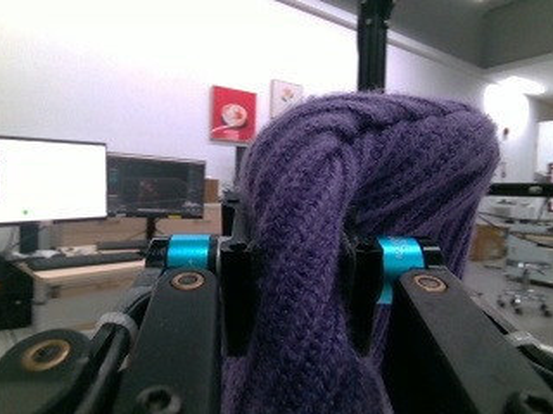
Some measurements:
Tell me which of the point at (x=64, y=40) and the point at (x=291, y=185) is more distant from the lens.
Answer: point at (x=64, y=40)
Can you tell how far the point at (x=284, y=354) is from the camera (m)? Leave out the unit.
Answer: 0.08
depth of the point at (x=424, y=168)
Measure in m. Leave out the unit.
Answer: 0.10
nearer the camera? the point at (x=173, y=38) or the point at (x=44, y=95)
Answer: point at (x=44, y=95)
